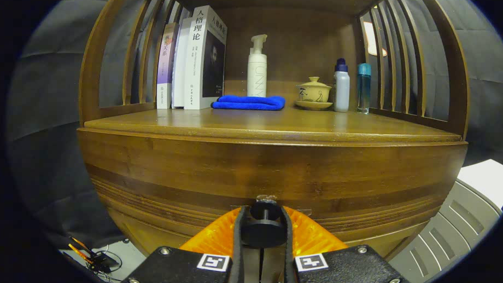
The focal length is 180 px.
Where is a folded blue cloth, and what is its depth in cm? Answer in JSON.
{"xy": [249, 102], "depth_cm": 34.9}
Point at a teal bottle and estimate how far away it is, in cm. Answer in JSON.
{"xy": [364, 87], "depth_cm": 38.1}
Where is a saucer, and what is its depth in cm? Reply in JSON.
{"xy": [314, 106], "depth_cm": 37.3}
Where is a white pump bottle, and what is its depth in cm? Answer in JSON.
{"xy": [257, 68], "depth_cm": 36.7}
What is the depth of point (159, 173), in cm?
14.8
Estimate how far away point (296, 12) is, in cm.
40.9
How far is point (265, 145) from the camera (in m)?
0.136
